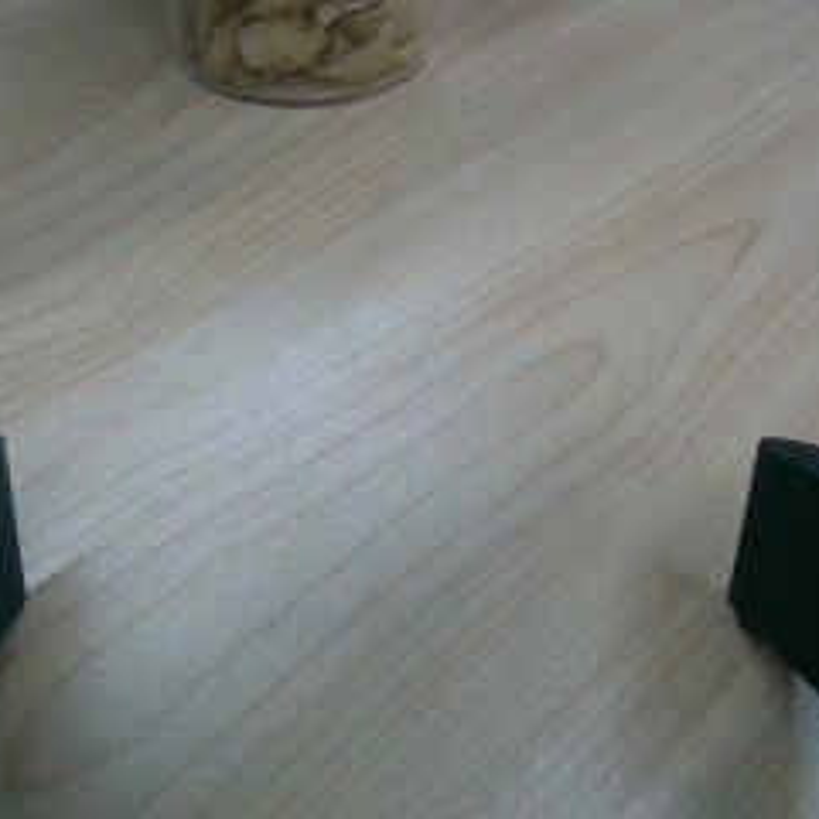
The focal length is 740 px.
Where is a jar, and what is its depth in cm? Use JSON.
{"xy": [278, 52], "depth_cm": 20.9}
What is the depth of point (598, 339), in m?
0.17
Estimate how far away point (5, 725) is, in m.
0.11
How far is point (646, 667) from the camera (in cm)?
12.3
